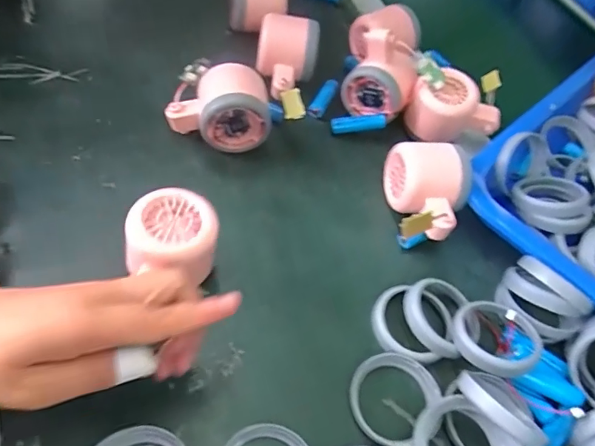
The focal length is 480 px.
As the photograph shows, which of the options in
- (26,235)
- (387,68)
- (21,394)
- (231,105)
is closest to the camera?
(21,394)

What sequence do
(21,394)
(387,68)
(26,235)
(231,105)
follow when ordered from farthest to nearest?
(387,68), (231,105), (26,235), (21,394)

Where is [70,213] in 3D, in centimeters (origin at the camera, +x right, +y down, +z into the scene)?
(-16.5, -0.7, 34.8)

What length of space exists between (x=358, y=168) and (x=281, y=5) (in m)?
0.200

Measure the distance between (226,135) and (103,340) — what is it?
0.226m

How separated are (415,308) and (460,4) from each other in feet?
2.319

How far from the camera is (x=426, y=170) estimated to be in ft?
1.238

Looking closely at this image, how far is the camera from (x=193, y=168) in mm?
398

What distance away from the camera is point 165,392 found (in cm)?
29.4

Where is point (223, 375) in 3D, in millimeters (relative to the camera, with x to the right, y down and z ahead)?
(-48, 98, 308)

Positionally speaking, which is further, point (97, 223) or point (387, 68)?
point (387, 68)

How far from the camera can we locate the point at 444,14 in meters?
0.867

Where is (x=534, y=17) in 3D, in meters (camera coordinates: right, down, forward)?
(0.392, -0.341, 0.792)

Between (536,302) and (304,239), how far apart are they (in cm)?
17.7

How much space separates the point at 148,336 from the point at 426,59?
0.328 metres

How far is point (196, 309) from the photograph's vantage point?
0.805 feet

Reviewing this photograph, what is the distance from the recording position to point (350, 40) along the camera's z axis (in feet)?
1.679

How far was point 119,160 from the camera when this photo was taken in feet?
1.279

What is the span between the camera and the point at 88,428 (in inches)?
10.84

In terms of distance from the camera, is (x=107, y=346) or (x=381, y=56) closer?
(x=107, y=346)

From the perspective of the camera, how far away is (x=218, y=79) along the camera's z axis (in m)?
0.404

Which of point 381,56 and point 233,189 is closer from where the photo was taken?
point 233,189

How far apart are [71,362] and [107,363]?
16 millimetres
